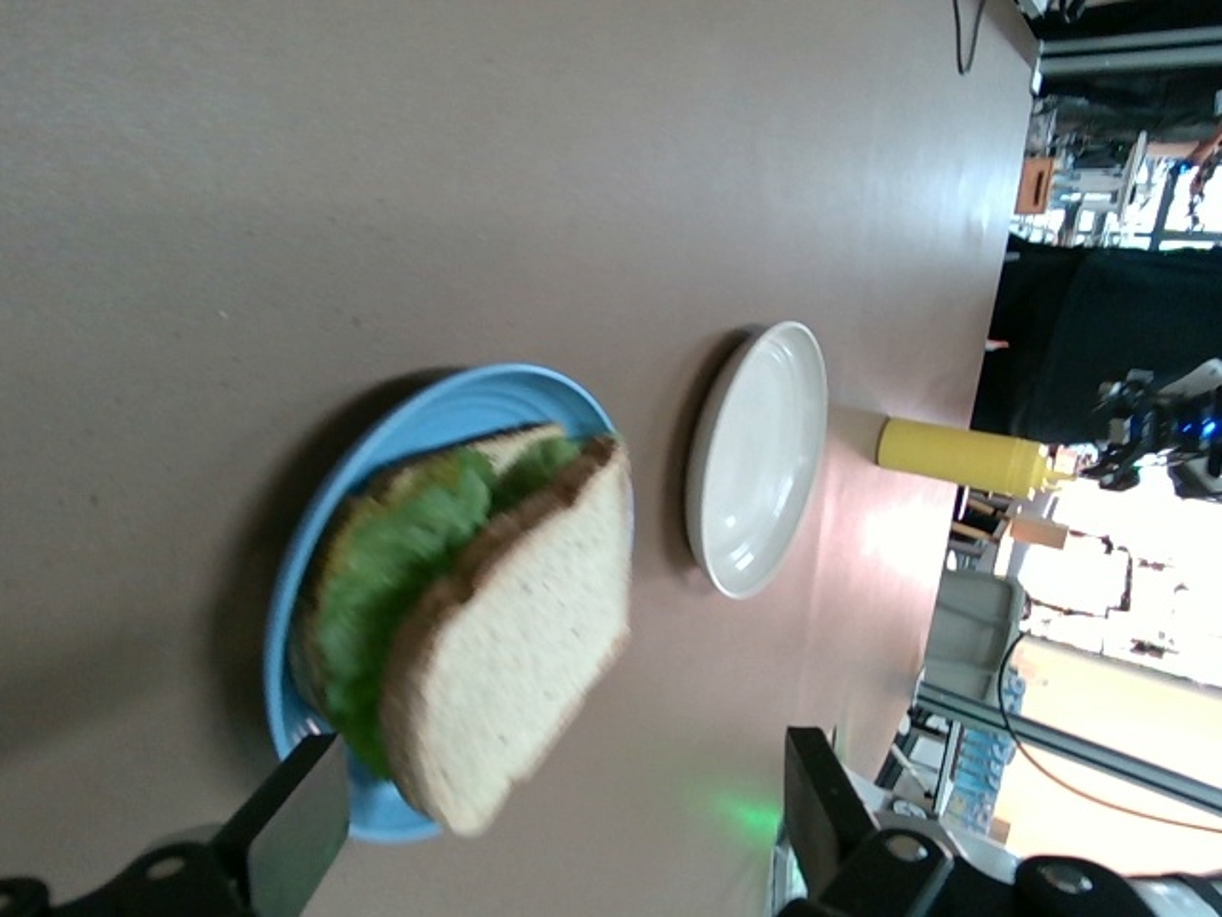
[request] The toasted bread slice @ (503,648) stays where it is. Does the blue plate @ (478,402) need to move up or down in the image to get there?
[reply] Down
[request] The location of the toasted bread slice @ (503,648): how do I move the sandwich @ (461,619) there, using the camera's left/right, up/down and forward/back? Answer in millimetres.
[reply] 11 mm to the right; 15 mm down; 21 mm forward
